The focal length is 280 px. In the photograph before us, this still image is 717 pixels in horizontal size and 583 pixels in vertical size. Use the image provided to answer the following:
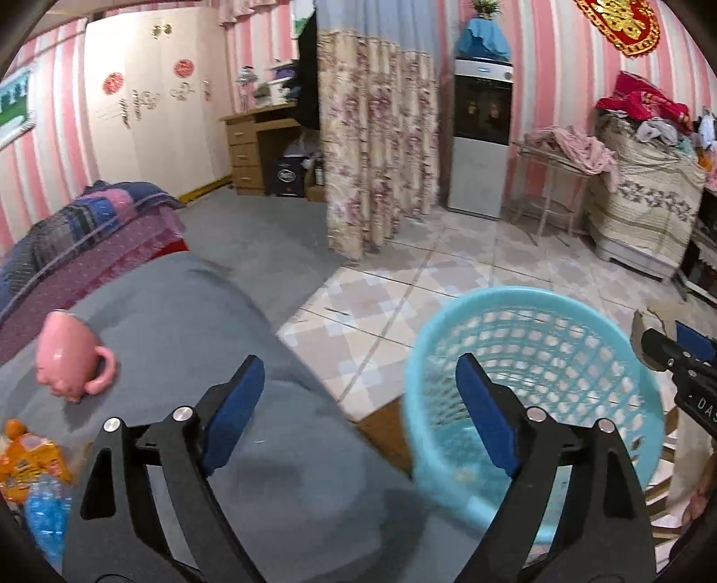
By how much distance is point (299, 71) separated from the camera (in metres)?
1.24

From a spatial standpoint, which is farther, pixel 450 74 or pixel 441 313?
pixel 450 74

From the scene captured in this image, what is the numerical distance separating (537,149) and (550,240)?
58.5 centimetres

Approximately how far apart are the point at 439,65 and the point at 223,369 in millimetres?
2105

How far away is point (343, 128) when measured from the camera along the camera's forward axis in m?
0.84

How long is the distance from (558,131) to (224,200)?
8.280ft

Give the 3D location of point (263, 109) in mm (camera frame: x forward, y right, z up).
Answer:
(1653, -695, 1287)

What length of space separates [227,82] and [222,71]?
15.8cm

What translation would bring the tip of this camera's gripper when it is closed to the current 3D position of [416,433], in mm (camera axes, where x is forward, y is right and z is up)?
(12, 34, -51)

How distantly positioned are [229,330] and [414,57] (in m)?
1.39

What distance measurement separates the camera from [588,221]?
1.39 meters

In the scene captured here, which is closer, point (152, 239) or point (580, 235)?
point (152, 239)

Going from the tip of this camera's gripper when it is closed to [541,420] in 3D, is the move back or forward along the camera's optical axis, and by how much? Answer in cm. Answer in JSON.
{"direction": "back", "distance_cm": 6.8}

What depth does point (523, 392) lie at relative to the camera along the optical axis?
30.3 cm

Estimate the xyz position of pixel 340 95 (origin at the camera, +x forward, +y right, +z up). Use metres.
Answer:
(0.772, -0.059, 0.637)

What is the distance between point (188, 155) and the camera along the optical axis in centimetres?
212.3

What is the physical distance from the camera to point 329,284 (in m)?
1.12

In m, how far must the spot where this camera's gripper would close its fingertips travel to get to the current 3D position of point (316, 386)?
0.12

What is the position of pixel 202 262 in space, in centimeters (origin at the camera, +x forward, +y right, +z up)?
(34.1, -21.6, 3.1)

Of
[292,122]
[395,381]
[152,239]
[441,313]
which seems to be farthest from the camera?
[292,122]

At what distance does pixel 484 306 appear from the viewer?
10.14 inches

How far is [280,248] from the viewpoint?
1389mm

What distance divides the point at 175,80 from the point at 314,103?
1753 mm

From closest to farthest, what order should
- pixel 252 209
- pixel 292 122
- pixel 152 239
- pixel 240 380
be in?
pixel 240 380, pixel 152 239, pixel 292 122, pixel 252 209

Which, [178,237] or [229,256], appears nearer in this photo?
[178,237]

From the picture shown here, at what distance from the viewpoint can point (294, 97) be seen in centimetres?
150.0

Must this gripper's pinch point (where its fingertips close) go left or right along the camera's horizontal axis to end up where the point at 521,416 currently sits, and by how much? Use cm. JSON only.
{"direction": "right", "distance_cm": 5.0}
